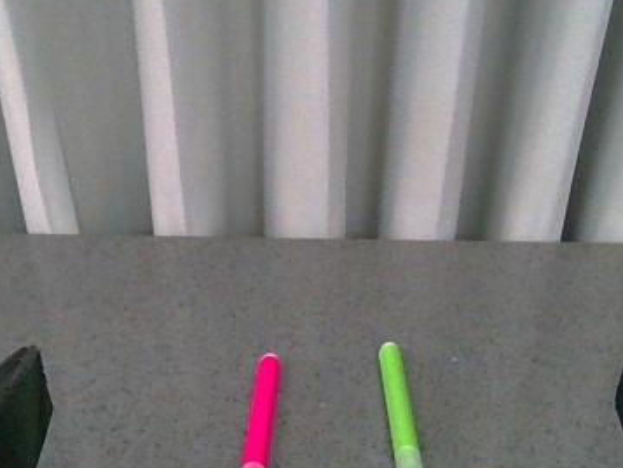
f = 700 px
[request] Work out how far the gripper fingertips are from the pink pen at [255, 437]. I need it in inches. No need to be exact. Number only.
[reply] 13
